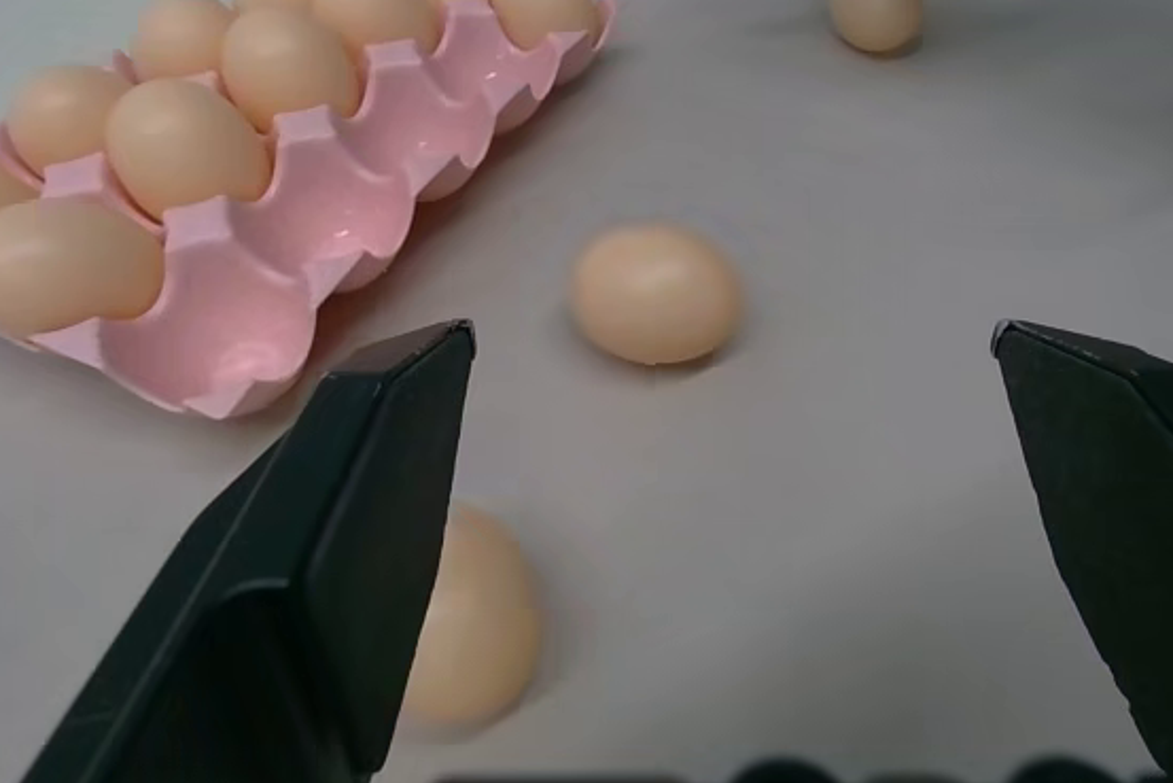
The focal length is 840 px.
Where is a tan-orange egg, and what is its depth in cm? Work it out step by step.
Position in the image: (285, 64)
Edge pixels: (222, 77), (345, 55)
Span in the image = √((345 - 222)² + (77 - 55)²) = 125 px
True span ≈ 3.8 cm
Depth = focal length · true span / span in the image = 840 · 3.8 / 125 = 25.5 cm
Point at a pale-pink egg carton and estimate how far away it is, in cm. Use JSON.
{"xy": [219, 346], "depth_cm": 22.2}
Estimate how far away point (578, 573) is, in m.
0.192
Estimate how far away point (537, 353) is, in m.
0.238
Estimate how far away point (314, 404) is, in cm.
7.3
